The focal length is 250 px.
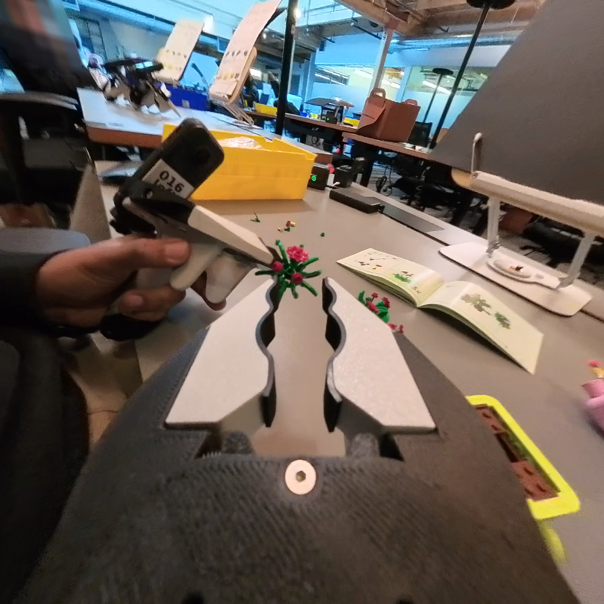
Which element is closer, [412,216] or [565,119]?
[565,119]

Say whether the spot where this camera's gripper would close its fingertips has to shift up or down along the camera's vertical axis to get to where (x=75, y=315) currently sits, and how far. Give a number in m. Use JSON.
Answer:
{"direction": "down", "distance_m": 0.025}

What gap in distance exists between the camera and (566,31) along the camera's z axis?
38.5 centimetres

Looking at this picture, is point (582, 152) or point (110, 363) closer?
point (110, 363)

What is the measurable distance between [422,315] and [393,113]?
94.37 inches

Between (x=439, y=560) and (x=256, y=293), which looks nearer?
(x=439, y=560)

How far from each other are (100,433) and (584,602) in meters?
0.300

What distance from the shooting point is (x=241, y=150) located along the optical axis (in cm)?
48.4

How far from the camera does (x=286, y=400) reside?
0.197 meters

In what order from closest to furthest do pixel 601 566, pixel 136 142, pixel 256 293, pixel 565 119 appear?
pixel 256 293, pixel 601 566, pixel 565 119, pixel 136 142

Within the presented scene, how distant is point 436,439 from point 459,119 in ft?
2.111

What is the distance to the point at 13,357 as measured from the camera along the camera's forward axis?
14.3 centimetres

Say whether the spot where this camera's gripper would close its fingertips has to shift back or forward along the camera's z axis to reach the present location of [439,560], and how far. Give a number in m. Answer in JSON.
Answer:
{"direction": "back", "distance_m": 0.112}

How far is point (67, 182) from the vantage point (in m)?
0.841

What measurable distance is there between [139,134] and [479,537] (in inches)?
33.78

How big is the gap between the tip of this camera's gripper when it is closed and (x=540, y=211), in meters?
0.419

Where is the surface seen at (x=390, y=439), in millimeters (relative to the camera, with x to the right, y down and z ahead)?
(22, 34, 62)

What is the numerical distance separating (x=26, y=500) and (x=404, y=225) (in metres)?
0.698

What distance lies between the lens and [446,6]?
4947 millimetres

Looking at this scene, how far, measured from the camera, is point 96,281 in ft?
0.603

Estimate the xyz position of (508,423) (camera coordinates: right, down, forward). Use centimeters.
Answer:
(13.0, 7.7, 16.0)

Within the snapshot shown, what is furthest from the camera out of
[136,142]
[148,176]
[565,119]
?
[136,142]

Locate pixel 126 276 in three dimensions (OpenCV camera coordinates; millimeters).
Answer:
(-133, -19, 191)

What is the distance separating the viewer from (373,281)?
0.363 m

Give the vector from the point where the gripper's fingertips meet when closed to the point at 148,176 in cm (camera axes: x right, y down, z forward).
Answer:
(-13.8, -9.9, 7.6)

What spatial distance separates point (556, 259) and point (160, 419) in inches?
95.45

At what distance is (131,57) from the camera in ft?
3.302
